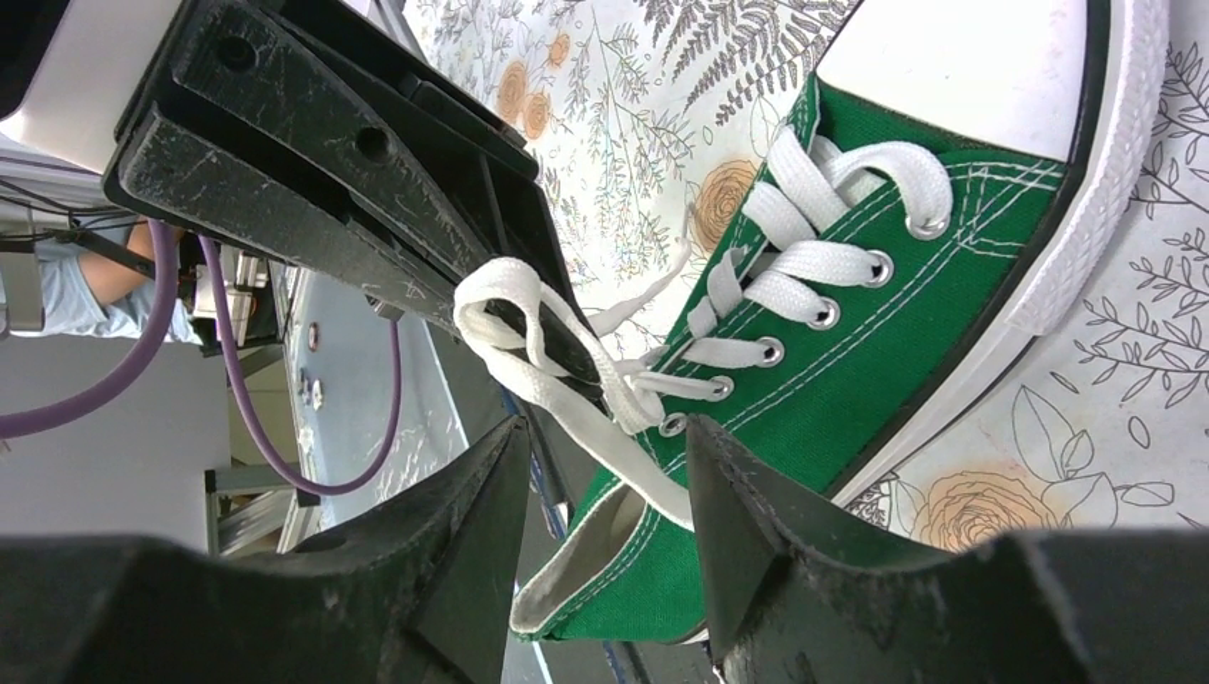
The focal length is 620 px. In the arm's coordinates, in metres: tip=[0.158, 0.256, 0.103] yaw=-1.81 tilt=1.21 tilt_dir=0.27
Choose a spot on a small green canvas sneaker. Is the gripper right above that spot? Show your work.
Small green canvas sneaker: at (921, 228)
Where the gripper would land: (664, 422)
Error right in the picture ≈ 0.049 m
Error up in the picture ≈ 0.048 m
Picture right, in the arm's axes = (cos(yaw), sin(yaw)) = (cos(-1.81), sin(-1.81)) = (-0.237, -0.972)
Picture up, in the arm's axes = (-sin(yaw), cos(yaw)) = (0.972, -0.237)
Move = error right × picture right + error up × picture up = 0.049 × (-0.237, -0.972) + 0.048 × (0.972, -0.237) = (0.035, -0.059) m
New position = tip + move = (0.158, 0.256) + (0.035, -0.059) = (0.193, 0.197) m
Length of the move = √(0.035² + (-0.059)²) = 0.069 m
Lined up (within 0.02 m)? 0.069 ≥ 0.02, so no
